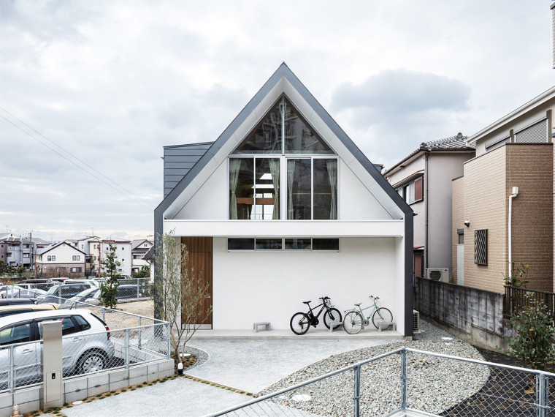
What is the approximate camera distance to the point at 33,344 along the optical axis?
20.6 feet

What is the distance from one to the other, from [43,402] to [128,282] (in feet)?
82.5

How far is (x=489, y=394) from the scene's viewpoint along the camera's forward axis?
6164 mm

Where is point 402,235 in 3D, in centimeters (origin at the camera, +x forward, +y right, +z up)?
(1037, 350, -77)

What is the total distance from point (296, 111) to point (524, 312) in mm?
7612

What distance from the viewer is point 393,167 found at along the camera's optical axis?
1931 centimetres

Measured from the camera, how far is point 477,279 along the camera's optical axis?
11445mm

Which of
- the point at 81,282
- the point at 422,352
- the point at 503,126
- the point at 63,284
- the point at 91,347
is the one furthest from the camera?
the point at 81,282

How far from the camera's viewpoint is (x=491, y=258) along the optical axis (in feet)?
35.1

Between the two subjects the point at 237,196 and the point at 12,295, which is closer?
the point at 237,196

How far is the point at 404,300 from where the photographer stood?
10234 millimetres

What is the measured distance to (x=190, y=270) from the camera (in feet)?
35.7

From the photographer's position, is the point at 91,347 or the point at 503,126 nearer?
the point at 91,347

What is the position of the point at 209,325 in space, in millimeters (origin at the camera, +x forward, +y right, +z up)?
(10977, -2032, -3489)

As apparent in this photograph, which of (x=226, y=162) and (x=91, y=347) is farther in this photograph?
(x=226, y=162)

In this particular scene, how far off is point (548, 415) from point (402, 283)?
514 cm

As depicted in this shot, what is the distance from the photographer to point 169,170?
1234 centimetres

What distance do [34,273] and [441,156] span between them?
1872 inches

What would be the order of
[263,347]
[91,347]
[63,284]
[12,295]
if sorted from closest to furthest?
[91,347] < [263,347] < [12,295] < [63,284]

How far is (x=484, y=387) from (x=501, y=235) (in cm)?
513

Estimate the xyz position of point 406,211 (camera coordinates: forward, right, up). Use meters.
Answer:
(10.28, 3.59, -0.07)

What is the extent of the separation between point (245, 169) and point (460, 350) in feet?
24.4

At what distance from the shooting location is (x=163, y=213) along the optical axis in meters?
10.2
